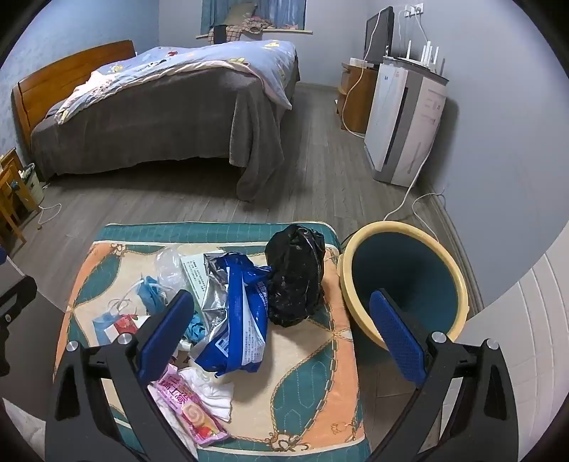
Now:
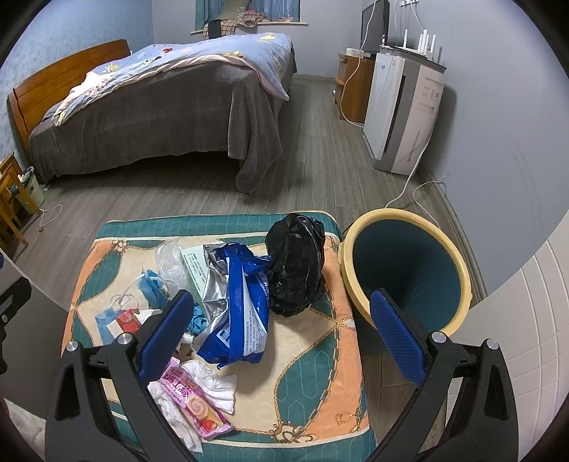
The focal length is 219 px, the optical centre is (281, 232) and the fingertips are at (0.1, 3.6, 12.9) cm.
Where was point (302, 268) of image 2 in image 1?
[302, 280]
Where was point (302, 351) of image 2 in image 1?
[300, 361]
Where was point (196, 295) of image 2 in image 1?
[196, 303]
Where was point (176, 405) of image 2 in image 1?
[173, 411]
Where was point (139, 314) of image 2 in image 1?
[138, 320]
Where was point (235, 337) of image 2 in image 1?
[234, 346]
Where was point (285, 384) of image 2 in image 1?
[282, 394]
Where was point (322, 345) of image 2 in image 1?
[319, 356]
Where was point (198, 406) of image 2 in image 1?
[194, 413]
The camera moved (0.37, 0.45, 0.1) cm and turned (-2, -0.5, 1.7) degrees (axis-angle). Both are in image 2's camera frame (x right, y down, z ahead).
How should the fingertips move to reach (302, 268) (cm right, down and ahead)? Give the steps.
Same point in image 1: (302, 280)
Lens distortion: small
Corrected for the turn = (302, 280) rotated by (2, 0.5, -1.7) degrees = (305, 271)
Parallax in x = 305 - 302 = 3 px, too small to triangulate
Estimated depth ≈ 26.0 cm
Right of the camera = (x - centre x) · depth / focal length = (302 - 281) · 26.0 / 219 = 2.5 cm
Down from the camera = (y - centre y) · depth / focal length = (268 - 232) · 26.0 / 219 = 4.3 cm
From the fingertips = (right, down, depth) - fingertips = (2.5, 4.3, 26.0) - (0.1, 3.6, 12.9) = (2.4, 0.7, 13.1) cm
Between the fingers? no
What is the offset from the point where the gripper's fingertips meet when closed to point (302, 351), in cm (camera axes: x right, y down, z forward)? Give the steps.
Same point in image 1: (300, 361)
Lens distortion: too large to triangulate
Estimated depth ≈ 24.8 cm
Right of the camera ≈ 2.7 cm
Down from the camera ≈ 15.0 cm
From the fingertips = (right, down, depth) - fingertips = (2.7, 15.0, 24.8) - (0.1, 3.6, 12.9) = (2.6, 11.4, 11.9) cm
Between the fingers? no
